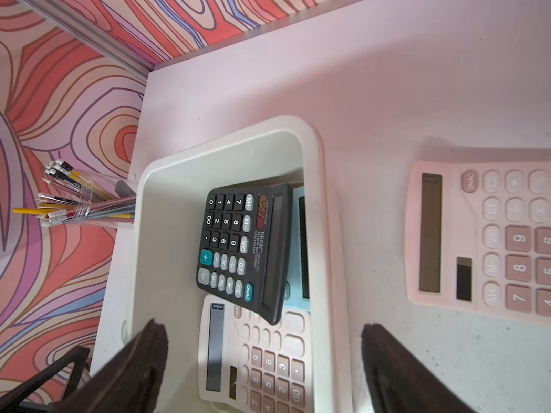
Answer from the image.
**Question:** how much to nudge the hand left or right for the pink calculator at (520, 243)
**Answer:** 203 mm right

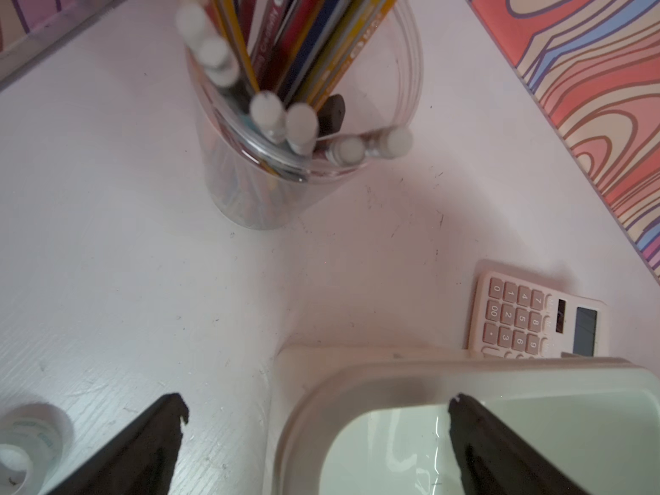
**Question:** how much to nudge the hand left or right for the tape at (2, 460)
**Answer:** 190 mm left

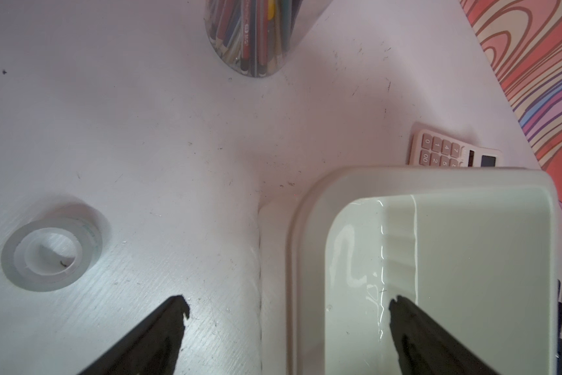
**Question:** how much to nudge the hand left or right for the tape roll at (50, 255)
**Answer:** 174 mm left

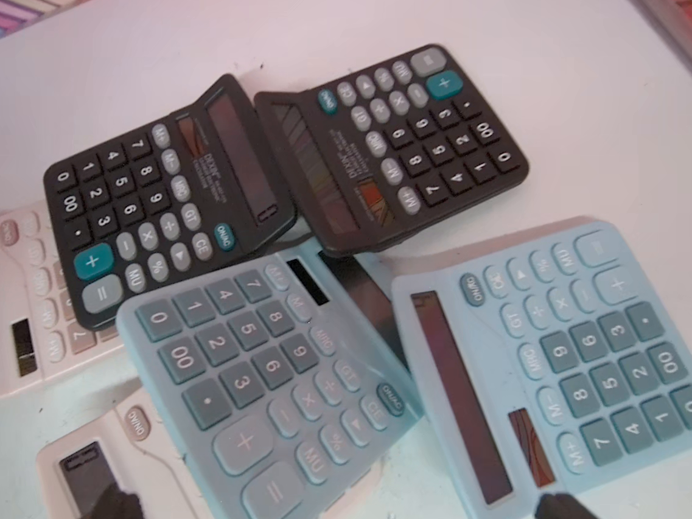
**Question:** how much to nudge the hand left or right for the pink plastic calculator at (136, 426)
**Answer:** 120 mm left

